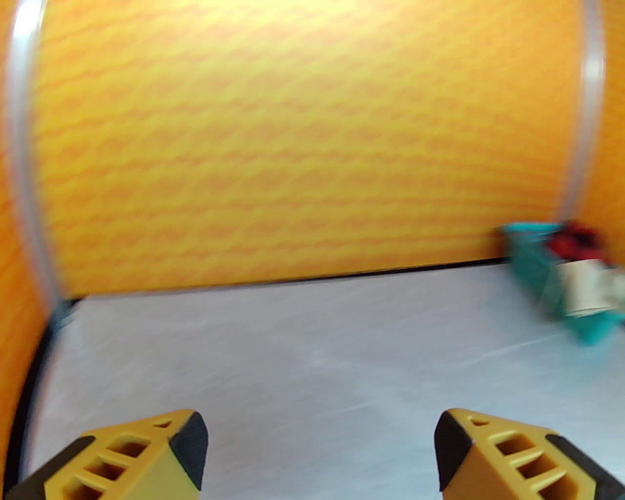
The spot at pixel 239,27 closer than the spot at pixel 438,46? Answer yes or no.

yes

depth from camera for the spot at pixel 530,135
Tell me briefly.

The depth is 54.9 cm.

Quick one: depth of the spot at pixel 225,28? Tell me briefly.

33.8 cm from the camera.

Depth to the spot at pixel 324,101, please. Tell me briefly.

Estimated at 43.4 cm.

